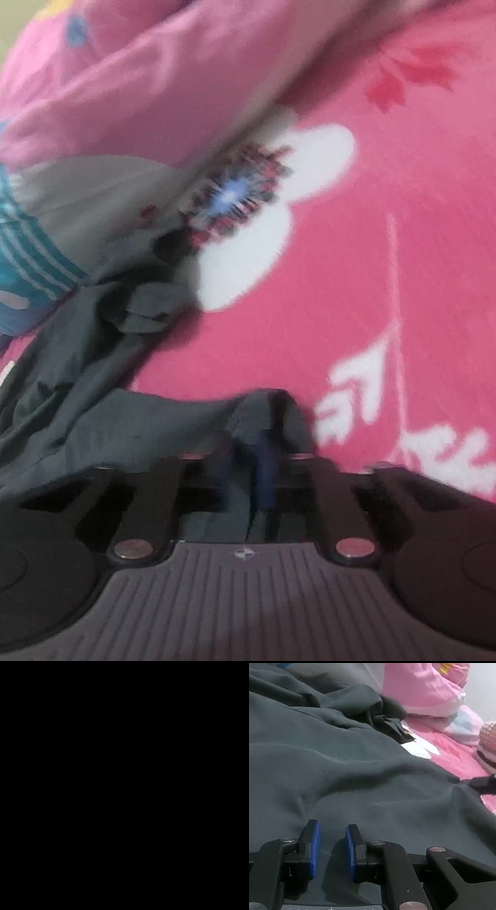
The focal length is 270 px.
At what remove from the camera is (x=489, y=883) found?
0.250ft

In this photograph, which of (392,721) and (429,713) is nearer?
(392,721)

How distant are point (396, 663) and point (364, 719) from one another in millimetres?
175

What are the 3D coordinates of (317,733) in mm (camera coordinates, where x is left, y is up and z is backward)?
(49, 48, -239)

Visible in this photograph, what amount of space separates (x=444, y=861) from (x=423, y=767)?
0.657 feet

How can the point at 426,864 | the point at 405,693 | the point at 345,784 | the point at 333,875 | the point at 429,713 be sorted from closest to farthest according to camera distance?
the point at 426,864
the point at 333,875
the point at 345,784
the point at 405,693
the point at 429,713

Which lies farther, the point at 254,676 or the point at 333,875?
the point at 254,676

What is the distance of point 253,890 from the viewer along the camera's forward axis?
0.223 feet

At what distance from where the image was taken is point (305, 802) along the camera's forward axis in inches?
6.43

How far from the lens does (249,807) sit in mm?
131

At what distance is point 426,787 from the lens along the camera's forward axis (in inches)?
10.60

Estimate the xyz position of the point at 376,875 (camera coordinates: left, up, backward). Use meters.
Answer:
(-0.002, -0.037, -0.108)

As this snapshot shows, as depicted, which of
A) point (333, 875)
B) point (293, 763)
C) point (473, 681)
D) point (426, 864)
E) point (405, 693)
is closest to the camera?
point (426, 864)

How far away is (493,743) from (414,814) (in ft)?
1.917

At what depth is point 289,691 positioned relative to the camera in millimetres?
292

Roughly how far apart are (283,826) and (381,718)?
0.926 ft

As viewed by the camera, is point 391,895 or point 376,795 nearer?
point 391,895

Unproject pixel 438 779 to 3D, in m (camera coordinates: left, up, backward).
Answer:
(-0.073, 0.007, -0.294)

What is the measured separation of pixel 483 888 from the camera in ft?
0.243

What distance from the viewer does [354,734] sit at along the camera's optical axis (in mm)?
272

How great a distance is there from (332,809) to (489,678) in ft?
6.239

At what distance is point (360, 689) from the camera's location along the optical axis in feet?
1.242

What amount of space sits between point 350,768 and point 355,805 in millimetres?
32
